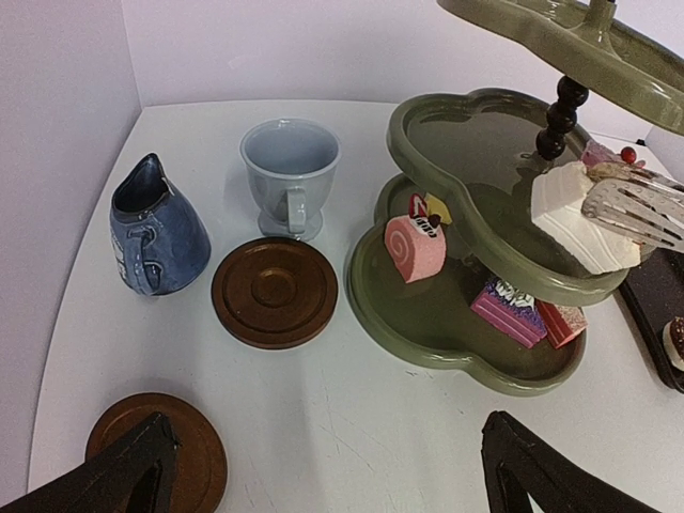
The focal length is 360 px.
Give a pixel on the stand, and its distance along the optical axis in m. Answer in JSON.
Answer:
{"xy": [460, 150], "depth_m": 0.261}

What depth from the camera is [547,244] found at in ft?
0.651

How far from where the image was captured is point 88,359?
25.3 centimetres

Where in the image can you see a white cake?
(577, 219)

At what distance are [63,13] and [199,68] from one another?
255mm

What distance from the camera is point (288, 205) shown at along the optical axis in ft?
0.893

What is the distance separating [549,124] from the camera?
0.221m

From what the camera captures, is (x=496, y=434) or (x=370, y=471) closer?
(x=496, y=434)

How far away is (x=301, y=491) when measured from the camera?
216 millimetres

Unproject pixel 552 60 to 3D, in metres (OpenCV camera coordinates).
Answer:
(0.095, -0.082, 0.123)

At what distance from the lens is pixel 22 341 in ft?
0.715

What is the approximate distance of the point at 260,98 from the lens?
21.46 inches

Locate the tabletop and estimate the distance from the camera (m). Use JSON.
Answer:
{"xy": [353, 426], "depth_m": 0.249}

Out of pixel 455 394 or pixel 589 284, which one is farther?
pixel 455 394

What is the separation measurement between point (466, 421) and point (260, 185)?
0.255m

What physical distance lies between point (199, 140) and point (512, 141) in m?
0.378

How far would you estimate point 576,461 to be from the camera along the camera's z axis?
0.758ft

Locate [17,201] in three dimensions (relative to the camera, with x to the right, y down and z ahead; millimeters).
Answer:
(-261, -40, 221)

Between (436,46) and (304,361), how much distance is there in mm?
510

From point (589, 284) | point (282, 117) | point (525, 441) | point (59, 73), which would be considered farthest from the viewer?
point (282, 117)
